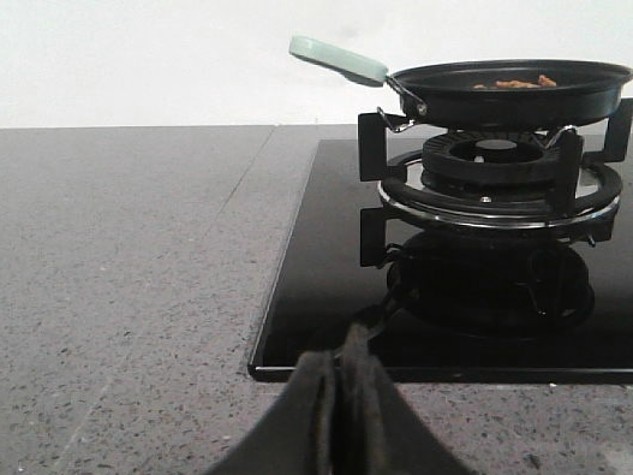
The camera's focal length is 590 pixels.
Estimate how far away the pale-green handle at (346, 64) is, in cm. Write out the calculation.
Actual size ≈ 6.4 cm
Endpoints: (289, 43), (386, 79)
Apparent size = sqrt((386 - 289)^2 + (79 - 43)^2) = 103 px
Distance = focal length * actual size / apparent size = 590 * 6.4 / 103 = 36.7 cm
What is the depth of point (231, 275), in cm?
34.3
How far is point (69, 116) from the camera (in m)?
0.713
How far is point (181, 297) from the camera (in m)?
0.320
